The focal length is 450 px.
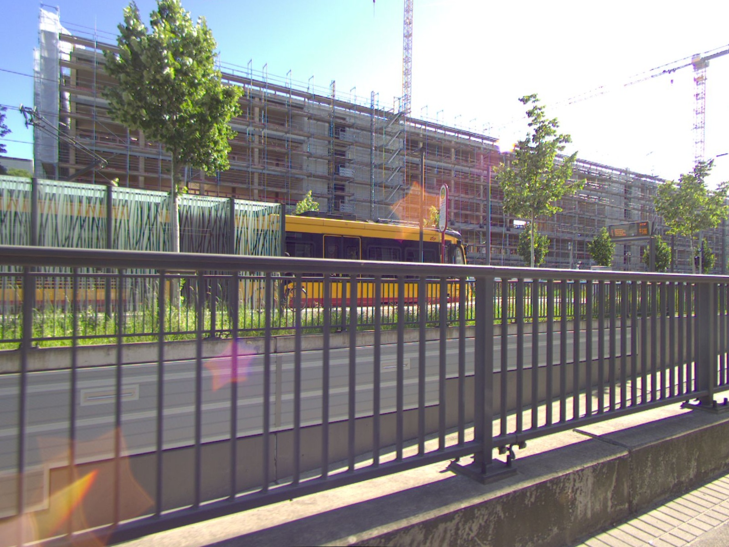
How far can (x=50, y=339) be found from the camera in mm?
6481

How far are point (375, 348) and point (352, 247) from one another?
404 inches

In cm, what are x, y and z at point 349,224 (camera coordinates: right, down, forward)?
(-54, -166, 1592)

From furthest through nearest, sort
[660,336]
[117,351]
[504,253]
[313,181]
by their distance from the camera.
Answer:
[504,253], [313,181], [117,351], [660,336]

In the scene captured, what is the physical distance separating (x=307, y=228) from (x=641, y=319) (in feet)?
41.2

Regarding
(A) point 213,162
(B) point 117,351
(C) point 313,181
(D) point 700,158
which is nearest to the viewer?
(B) point 117,351

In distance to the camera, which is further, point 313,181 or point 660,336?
point 313,181

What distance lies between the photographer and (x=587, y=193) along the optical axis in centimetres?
7866

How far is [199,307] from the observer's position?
26.6ft

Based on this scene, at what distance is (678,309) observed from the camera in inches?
134

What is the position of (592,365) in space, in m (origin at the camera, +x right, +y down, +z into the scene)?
(6.32, 2.46, 12.70)

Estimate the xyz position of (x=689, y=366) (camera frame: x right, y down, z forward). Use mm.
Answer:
(2518, 691, 3585)

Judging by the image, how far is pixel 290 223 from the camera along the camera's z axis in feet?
48.1

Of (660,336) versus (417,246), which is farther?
(417,246)

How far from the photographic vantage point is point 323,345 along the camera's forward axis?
26.6 feet

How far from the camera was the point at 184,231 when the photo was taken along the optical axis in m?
9.37

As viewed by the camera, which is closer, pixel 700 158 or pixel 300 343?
pixel 300 343

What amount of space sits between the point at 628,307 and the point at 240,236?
8271 millimetres

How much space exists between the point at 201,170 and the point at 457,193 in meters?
54.0

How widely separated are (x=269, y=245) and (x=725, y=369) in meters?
8.39

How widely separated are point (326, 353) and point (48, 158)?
3756cm

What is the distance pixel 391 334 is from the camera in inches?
350

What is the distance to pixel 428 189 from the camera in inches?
2247
